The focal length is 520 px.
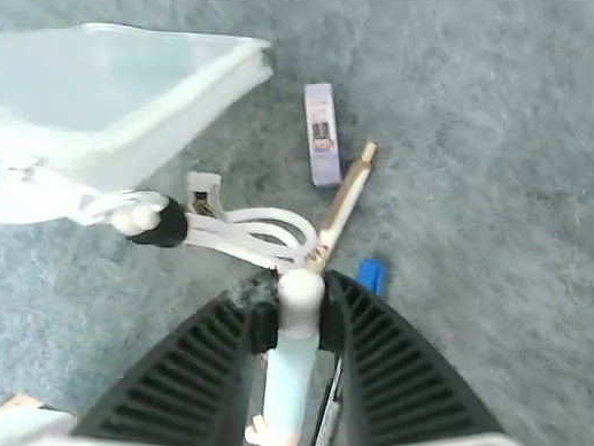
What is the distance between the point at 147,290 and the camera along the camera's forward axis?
35.0cm

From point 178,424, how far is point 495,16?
0.331 meters

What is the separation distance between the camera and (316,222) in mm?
332

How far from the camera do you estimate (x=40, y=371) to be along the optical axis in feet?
1.174

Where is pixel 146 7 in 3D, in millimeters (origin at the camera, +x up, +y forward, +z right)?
(157, 382, -109)

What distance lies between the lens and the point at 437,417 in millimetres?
88

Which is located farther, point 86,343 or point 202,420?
point 86,343

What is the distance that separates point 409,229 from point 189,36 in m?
0.204

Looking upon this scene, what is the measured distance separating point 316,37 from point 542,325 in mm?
235

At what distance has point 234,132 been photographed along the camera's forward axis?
1.160 feet

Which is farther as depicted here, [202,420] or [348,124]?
[348,124]

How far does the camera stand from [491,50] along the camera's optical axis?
327 millimetres

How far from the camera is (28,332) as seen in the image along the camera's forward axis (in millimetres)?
364

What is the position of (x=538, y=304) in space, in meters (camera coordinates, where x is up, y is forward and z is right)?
(-0.048, 0.297, 0.141)

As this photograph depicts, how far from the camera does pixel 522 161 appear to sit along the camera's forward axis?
31.2 cm

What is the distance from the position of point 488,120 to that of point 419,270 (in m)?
0.106
